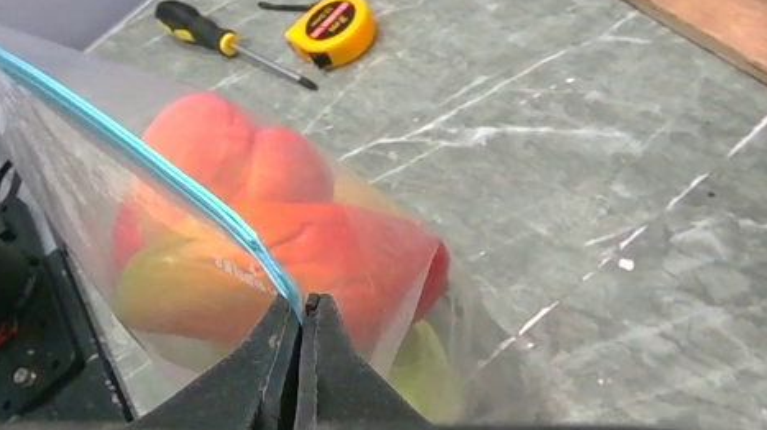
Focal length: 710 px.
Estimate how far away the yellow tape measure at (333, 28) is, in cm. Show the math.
True span ≈ 6.7 cm
Opposite edges: (285, 37), (374, 22)
Span in pixels = √((374 − 285)² + (37 − 22)²) = 90 px
Depth = focal length × true span / span in pixels = 710 × 6.7 / 90 = 52.9 cm
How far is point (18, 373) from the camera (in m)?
0.461
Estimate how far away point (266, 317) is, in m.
0.125
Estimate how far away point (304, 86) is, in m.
0.515
